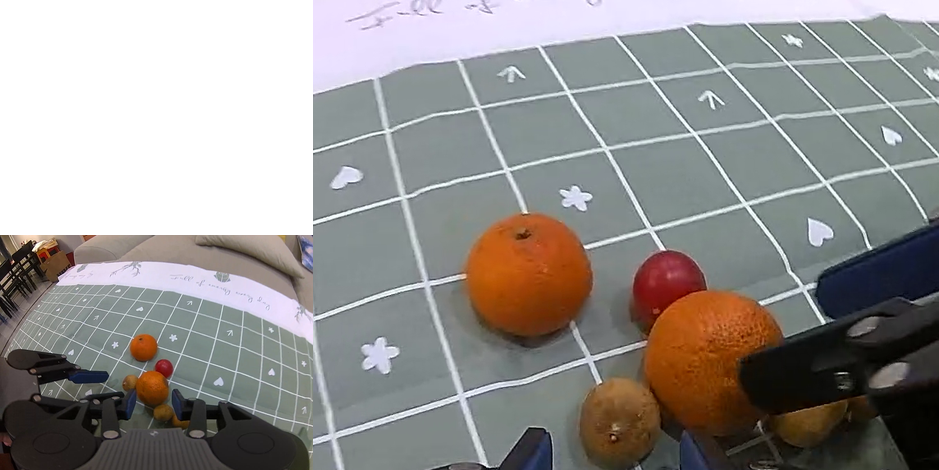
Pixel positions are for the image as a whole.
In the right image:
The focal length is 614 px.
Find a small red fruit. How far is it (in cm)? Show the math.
Pixel: (668, 282)
Endpoints: (630, 310), (693, 260)
Apparent size = sqrt((693 - 630)^2 + (310 - 260)^2) = 80 px
Real size: about 2.9 cm
Distance from the camera = focal length * real size / apparent size = 614 * 2.9 / 80 = 22.3 cm
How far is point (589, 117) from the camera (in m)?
0.29
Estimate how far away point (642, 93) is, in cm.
31.3
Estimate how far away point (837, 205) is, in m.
0.28
